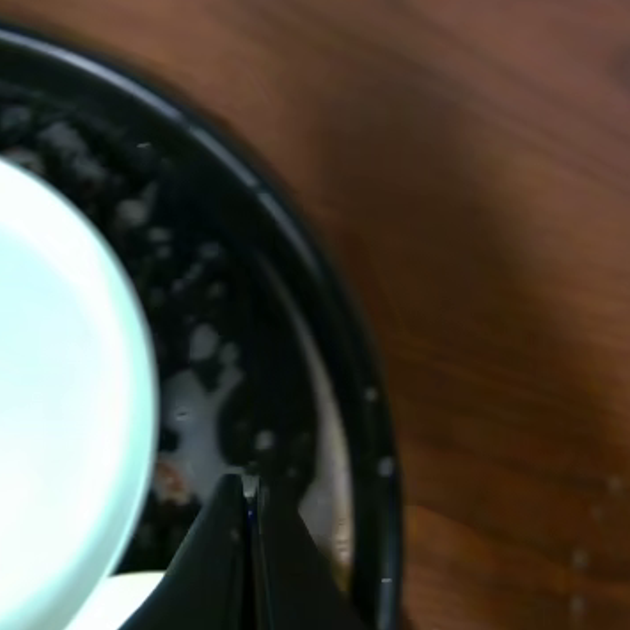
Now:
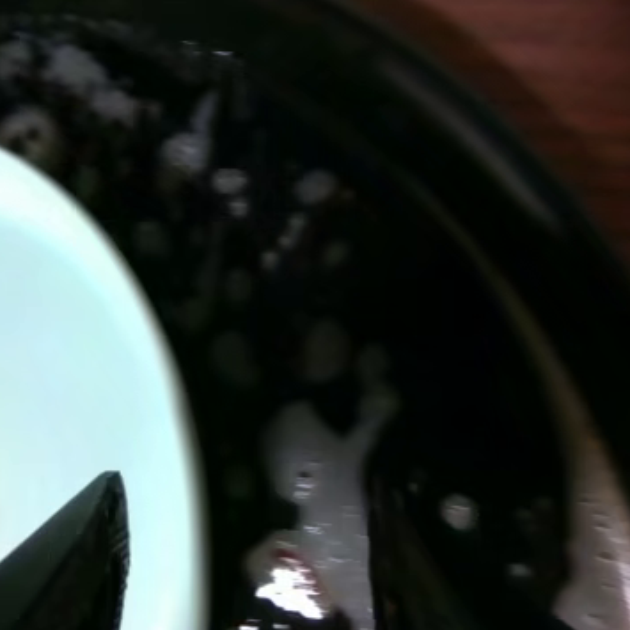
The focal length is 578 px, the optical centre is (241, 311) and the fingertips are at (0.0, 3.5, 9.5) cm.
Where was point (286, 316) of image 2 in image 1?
[182, 318]
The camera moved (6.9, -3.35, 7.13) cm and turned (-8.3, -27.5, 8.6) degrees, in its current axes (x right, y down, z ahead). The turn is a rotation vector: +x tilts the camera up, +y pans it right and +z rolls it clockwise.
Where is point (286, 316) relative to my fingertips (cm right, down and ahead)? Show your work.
In image 1: (182, 318)
Lens distortion: small
Without the rotation = (182, 318) rotated by (8.3, 27.5, -8.6) degrees = (466, 217)
Parallax in x = 466 - 286 = 180 px
Pixels from centre = 466 - 241 = 225 px
Depth = (focal length * move right - pixels from centre * move ahead) / parallax = (578 * 6.9 - 225 * 7.13) / 180 = (3988.2 - 1604.25) / 180 = 2383.95 / 180 = 13.2 cm
Right of the camera = (x - centre x) * depth / focal length = (286 - 241) * 13.2 / 578 = 1.0 cm
Down from the camera = (y - centre y) * depth / focal length = (316 - 311) * 13.2 / 578 = 0.1 cm
From the fingertips = (right, down, depth) - fingertips = (1.0, 0.1, 13.2) - (0.0, 3.5, 9.5) = (1.0, -3.4, 3.7) cm
Between the fingers? no
